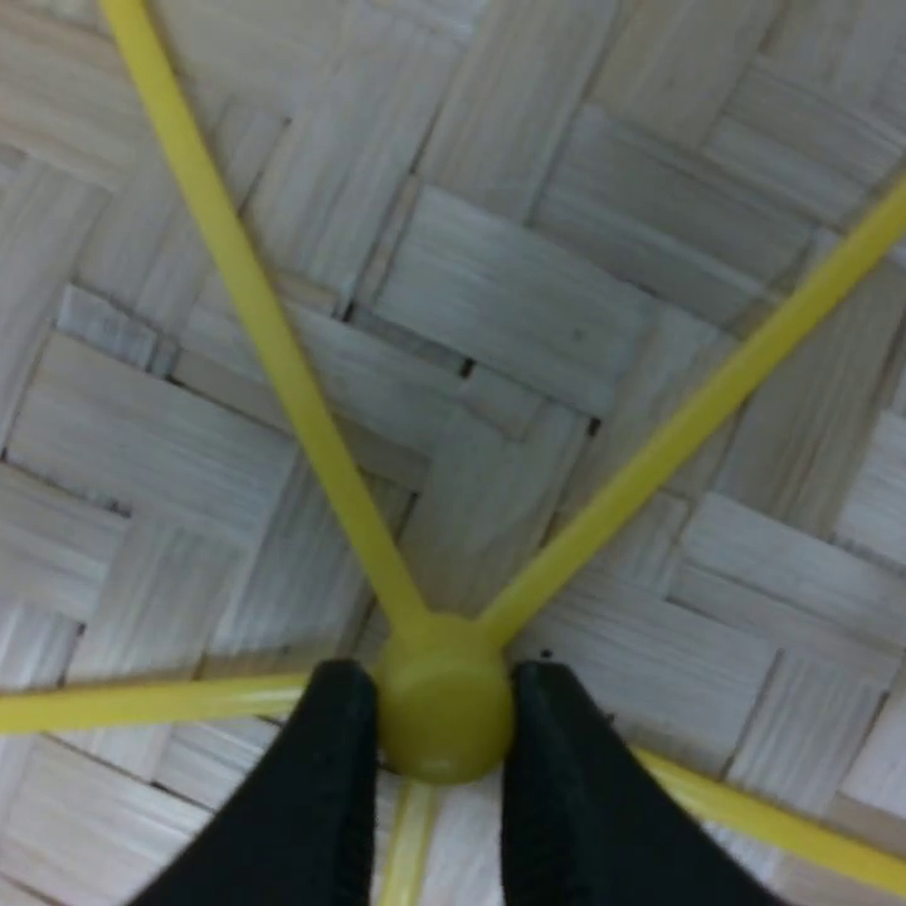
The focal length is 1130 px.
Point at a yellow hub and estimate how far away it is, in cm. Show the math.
Position in the image: (443, 668)
Edge pixels: (440, 615), (450, 782)
Size in the image = √((450 − 440)² + (782 − 615)²) = 167 px
Actual size ≈ 1.7 cm
Distance = focal length × actual size ÷ size in the image = 1130 × 1.7 ÷ 167 = 11.5 cm
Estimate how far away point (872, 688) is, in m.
0.127
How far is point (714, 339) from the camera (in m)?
0.123
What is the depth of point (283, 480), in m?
0.121
